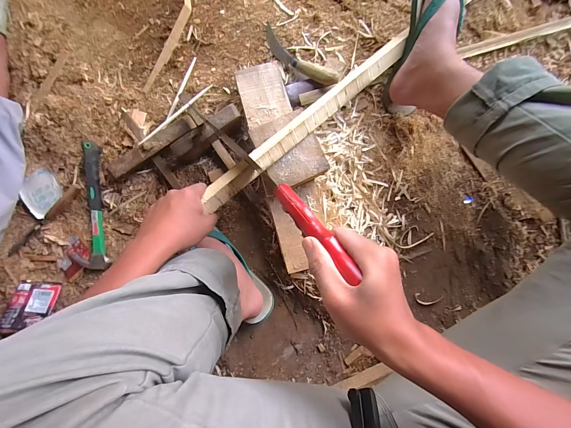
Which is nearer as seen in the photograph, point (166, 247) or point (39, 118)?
point (166, 247)

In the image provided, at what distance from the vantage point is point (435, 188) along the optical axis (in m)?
0.609

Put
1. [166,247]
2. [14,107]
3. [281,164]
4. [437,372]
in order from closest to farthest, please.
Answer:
[437,372] → [166,247] → [281,164] → [14,107]

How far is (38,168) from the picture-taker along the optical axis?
0.595 meters

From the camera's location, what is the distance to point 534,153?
1.178ft

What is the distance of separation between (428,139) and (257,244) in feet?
1.422

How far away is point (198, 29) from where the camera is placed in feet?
1.919

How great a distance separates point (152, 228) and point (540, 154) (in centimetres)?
50.9

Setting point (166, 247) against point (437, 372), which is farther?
point (166, 247)

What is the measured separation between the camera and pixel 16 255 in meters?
0.589

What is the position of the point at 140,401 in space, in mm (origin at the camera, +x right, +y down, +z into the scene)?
(-80, 103, 151)

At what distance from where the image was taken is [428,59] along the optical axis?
1.521ft

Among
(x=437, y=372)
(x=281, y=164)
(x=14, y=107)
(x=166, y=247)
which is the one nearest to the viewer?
(x=437, y=372)

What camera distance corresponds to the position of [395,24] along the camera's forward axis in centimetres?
57.6

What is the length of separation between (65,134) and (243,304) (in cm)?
51.5

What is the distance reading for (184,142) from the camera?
516 mm

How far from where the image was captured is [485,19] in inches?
22.43

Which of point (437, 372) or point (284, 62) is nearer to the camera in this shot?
point (437, 372)

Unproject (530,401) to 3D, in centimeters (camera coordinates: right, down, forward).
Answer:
(19.0, 14.5, 21.3)

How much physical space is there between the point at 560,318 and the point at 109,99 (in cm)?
80.0

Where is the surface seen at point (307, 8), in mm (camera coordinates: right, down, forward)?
(46, -438, 586)

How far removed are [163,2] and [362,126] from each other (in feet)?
1.636

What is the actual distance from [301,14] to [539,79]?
17.55 inches
